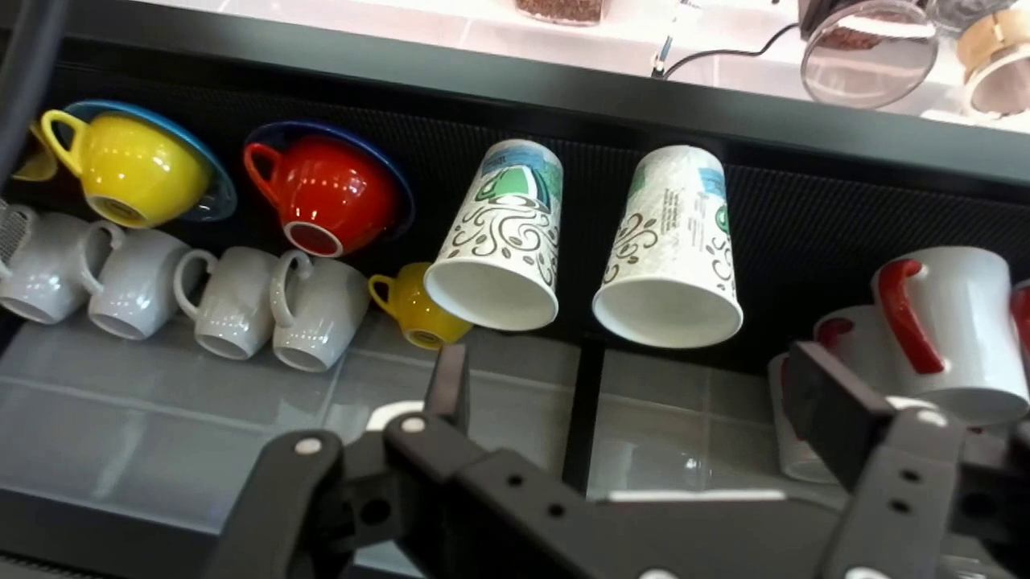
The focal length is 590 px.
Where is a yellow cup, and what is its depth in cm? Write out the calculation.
Location: (141, 171)
Edges: (95, 211), (141, 119)
Size in pixels = √((141 − 95)² + (211 − 119)²) = 103 px
Physical size ≈ 8.3 cm
Depth = focal length × physical size ÷ size in pixels = 590 × 8.3 ÷ 103 = 47.5 cm
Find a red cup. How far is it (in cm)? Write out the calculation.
Location: (331, 191)
Edges: (299, 139), (364, 246)
Size in pixels = √((364 − 299)² + (246 − 139)²) = 125 px
Physical size ≈ 9.0 cm
Depth = focal length × physical size ÷ size in pixels = 590 × 9.0 ÷ 125 = 42.5 cm
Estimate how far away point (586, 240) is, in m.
0.498
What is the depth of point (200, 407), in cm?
63.1
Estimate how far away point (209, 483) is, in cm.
59.5
